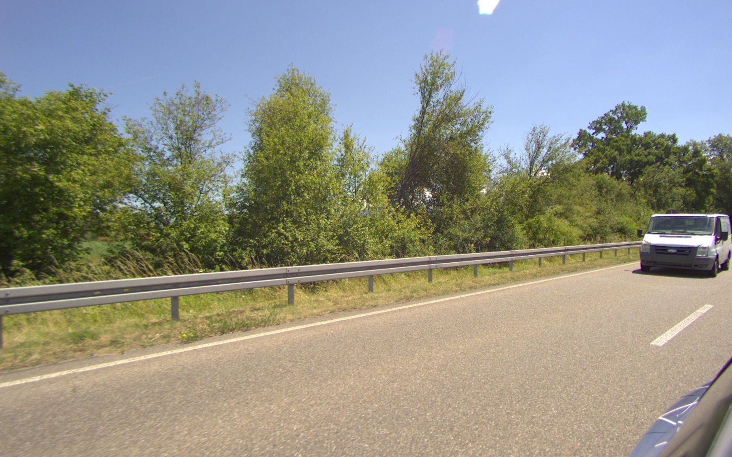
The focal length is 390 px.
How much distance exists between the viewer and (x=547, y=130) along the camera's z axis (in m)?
26.1

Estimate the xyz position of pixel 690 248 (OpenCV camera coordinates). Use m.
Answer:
(10.08, 0.61, 12.38)

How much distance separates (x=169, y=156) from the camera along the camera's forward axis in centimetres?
1027

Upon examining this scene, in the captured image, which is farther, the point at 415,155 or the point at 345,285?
the point at 415,155

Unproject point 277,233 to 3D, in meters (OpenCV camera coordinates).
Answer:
(-2.46, 0.13, 10.85)

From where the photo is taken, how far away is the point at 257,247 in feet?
34.4

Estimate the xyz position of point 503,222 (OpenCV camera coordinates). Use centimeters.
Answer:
(590, -27, 1698)

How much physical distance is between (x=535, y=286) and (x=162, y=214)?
9.52 m

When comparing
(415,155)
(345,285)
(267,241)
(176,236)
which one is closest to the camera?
(176,236)

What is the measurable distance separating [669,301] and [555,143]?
19552 mm

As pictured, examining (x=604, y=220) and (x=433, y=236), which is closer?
(x=433, y=236)

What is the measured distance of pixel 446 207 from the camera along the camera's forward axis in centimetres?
1760

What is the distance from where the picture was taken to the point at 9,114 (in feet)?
34.3

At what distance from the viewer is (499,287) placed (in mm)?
9468

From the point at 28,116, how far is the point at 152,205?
3.74 metres

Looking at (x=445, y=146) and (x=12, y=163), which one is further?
(x=445, y=146)

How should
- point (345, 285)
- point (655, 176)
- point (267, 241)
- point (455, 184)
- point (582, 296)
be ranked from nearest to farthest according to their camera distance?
point (582, 296) → point (345, 285) → point (267, 241) → point (455, 184) → point (655, 176)

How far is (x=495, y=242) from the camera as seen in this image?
16318 mm

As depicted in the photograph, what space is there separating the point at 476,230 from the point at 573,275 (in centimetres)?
542

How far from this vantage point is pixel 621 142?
48.8m

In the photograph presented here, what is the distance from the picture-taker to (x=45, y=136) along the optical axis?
32.8 feet

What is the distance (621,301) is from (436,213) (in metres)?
10.8

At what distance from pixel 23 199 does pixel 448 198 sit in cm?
1524
